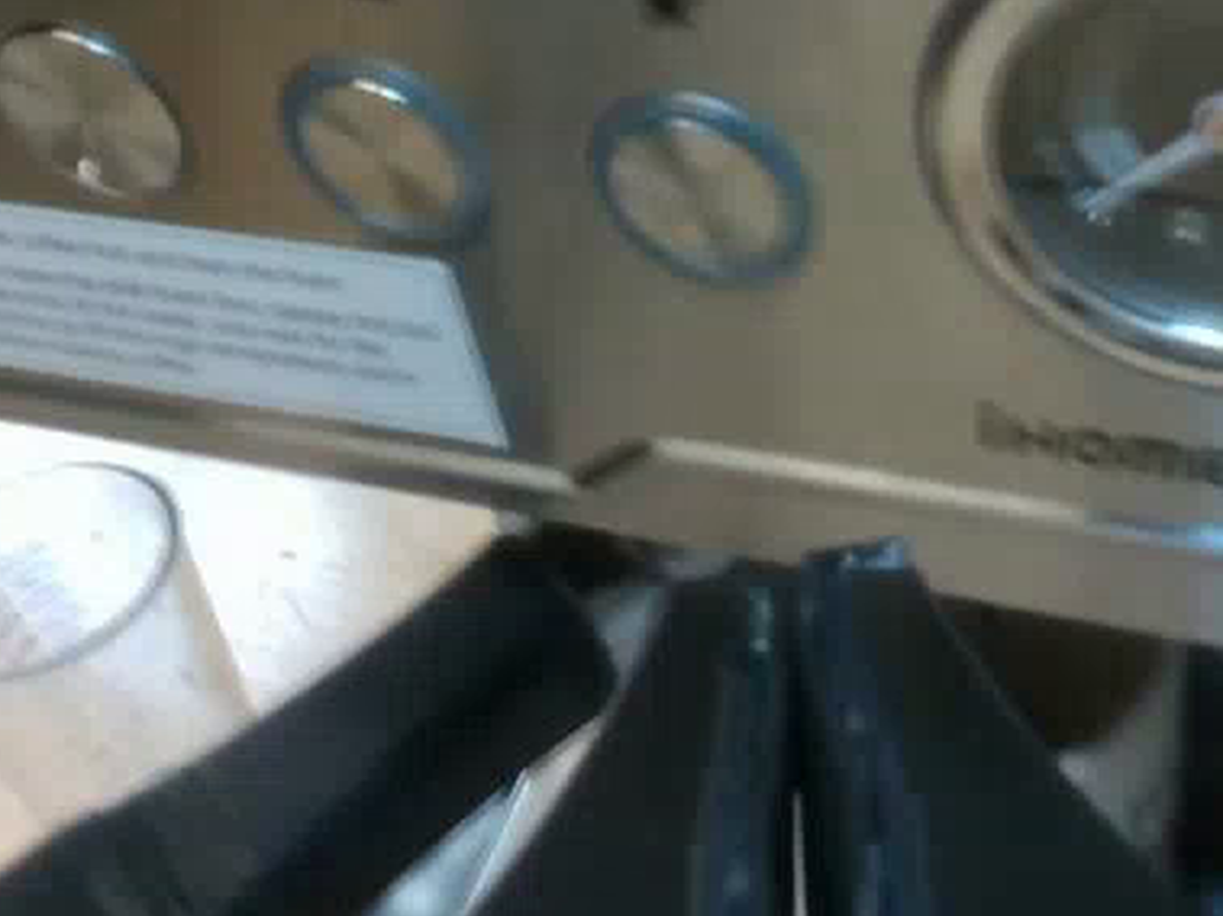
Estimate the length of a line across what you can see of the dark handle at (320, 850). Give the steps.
True size ≈ 2.5 cm
Edge pixels: (242, 731), (363, 915)
Size in pixels = sqrt((363 - 242)^2 + (915 - 731)^2) = 220 px
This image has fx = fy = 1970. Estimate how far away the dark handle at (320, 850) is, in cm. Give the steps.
Distance from the camera = focal length * true size / size in pixels = 1970 * 2.5 / 220 = 22.4 cm
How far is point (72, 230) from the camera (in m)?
0.203
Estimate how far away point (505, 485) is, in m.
0.208
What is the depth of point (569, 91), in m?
0.171
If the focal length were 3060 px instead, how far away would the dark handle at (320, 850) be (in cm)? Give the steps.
Distance from the camera = focal length * true size / size in pixels = 3060 * 2.5 / 220 = 34.8 cm
